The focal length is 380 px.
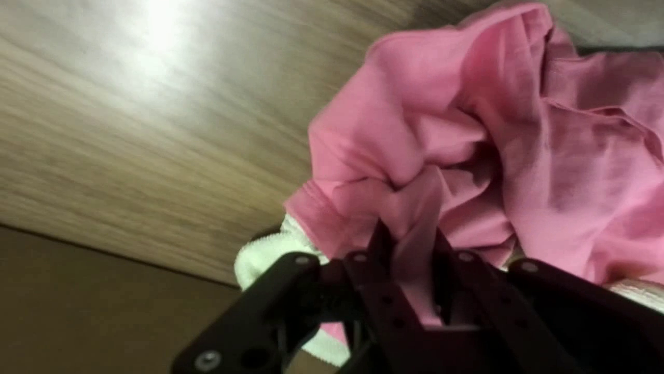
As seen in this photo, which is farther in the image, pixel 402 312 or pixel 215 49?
pixel 215 49

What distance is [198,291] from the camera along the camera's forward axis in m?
0.258

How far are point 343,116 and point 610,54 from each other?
154mm

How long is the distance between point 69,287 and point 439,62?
0.239 meters

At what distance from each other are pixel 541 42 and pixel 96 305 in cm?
27.7

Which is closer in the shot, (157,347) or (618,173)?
(618,173)

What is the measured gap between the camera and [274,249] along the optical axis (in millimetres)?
235

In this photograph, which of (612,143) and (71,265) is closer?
(612,143)

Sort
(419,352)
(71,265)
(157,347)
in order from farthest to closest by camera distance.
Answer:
(71,265) > (157,347) > (419,352)

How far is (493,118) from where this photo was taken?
0.578 ft

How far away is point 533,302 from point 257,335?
3.19 inches

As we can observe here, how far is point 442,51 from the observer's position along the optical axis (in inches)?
6.51

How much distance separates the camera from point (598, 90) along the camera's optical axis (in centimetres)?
19.4

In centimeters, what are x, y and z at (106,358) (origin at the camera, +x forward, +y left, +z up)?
(19.7, 11.8, -8.8)

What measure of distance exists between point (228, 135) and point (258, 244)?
6.9 centimetres

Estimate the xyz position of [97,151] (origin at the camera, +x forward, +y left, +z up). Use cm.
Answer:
(22.4, 13.9, 2.2)

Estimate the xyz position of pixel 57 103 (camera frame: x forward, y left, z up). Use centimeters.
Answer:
(21.0, 15.3, 4.7)

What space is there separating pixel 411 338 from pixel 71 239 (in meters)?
0.256

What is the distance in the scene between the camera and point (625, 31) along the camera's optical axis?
202 mm

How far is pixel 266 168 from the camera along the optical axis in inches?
9.15

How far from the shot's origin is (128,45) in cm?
19.7

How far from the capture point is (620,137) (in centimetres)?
19.2

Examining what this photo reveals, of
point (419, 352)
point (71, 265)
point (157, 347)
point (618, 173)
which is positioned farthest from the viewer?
point (71, 265)
